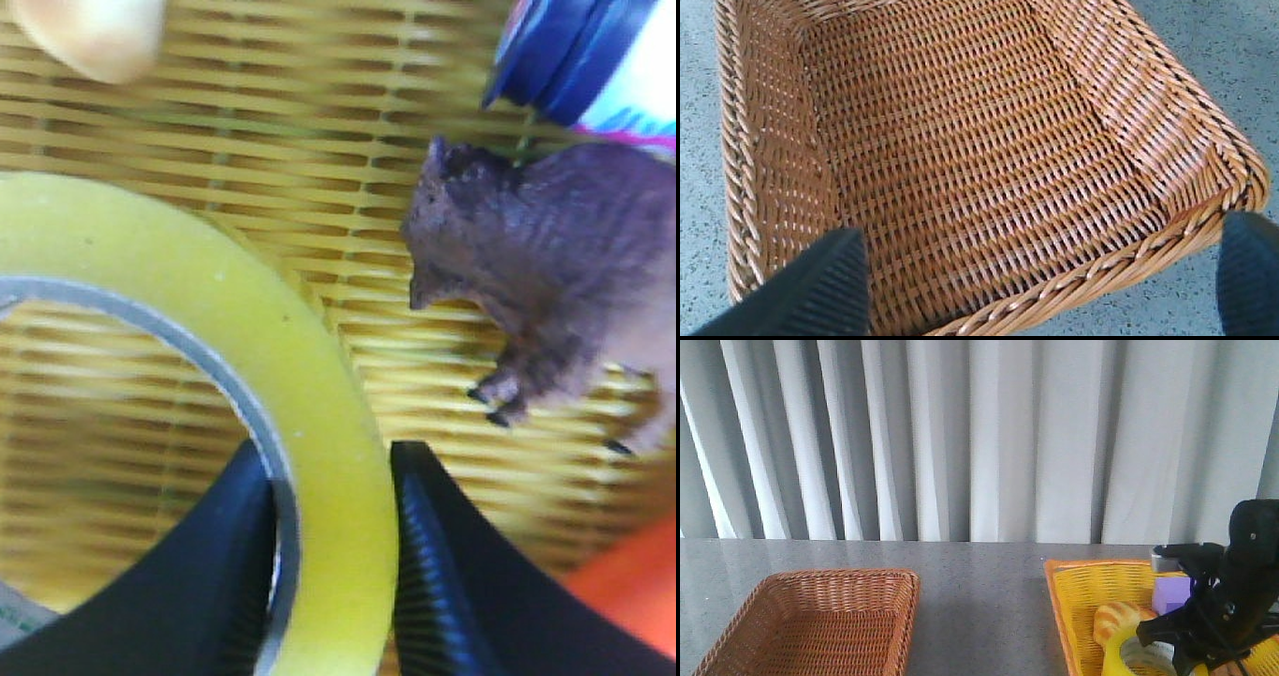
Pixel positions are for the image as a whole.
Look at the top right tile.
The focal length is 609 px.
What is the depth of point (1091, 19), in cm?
40.0
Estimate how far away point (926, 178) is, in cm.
36.5
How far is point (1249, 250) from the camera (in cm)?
9.9
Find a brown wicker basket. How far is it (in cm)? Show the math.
Location: (1208, 142)
Endpoints: (729, 209), (1151, 28)
Size in the image = sqrt((1151 - 729)**2 + (209 - 28)**2) = 459 px
Physical size ~ 24.1 cm
Distance from the camera = focal length * physical size / size in the image = 609 * 24.1 / 459 = 32.0 cm
